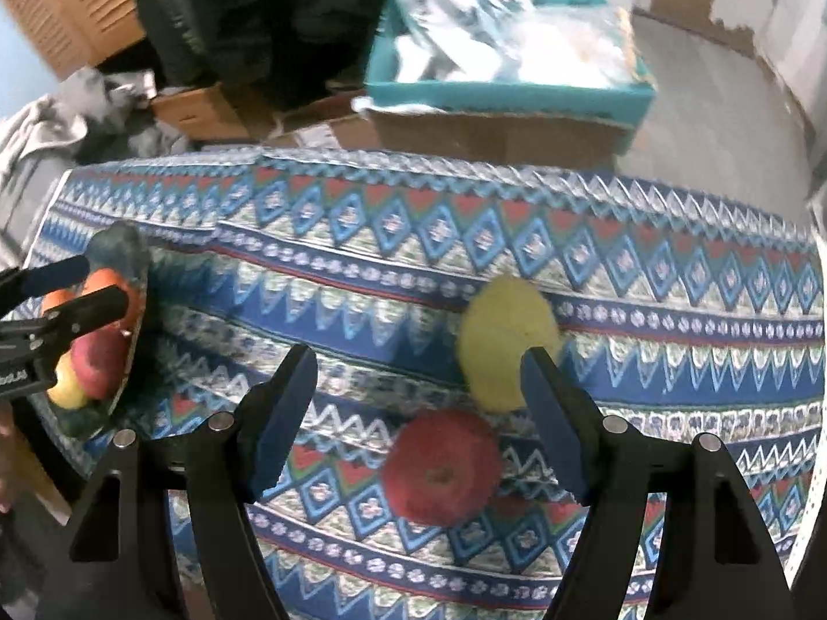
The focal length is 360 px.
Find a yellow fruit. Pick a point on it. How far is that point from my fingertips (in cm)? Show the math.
Where the fingertips would meet: pixel (420, 360), depth ≈ 12.9 cm
Yellow fruit: pixel (507, 319), depth ≈ 18.6 cm
Forward = object depth - fingertip depth = 18.6 - 12.9 = 5.7 cm
Right of the fingertips ≈ 4.7 cm
Down from the fingertips ≈ -0.5 cm
Straight-line distance = √(forward² + right² + down²) = √(5.7² + 4.7² + (-0.5)²) = 7.4 cm
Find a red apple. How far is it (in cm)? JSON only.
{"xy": [443, 468], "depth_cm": 16.1}
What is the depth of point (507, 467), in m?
0.20
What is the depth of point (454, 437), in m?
0.17
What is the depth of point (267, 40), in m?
0.46
